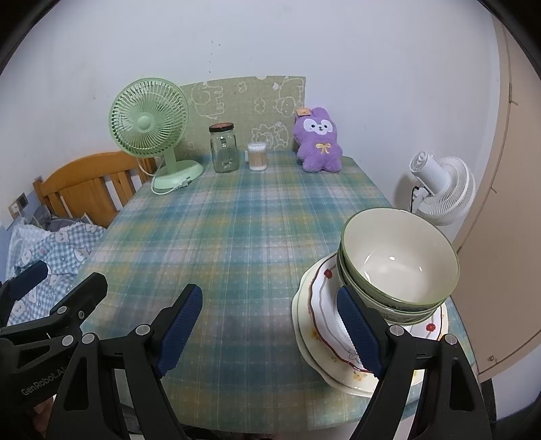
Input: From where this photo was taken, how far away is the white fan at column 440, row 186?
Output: Close to 53.6 cm.
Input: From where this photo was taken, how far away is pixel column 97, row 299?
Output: Close to 9.6 cm.
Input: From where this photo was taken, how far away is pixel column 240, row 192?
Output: Close to 49.6 cm.
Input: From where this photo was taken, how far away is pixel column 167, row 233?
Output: Close to 38.8 cm.
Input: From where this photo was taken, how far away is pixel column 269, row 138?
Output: Close to 65.7 cm.
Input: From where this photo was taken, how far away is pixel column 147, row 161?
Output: Close to 64.2 cm.
